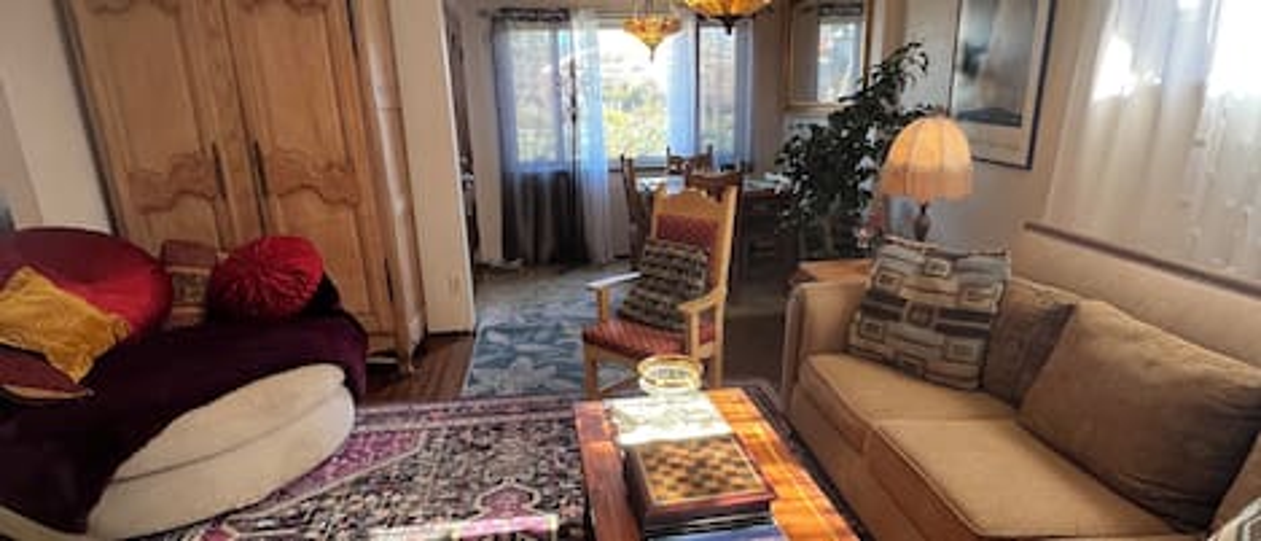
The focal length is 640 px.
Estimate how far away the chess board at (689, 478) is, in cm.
145.4
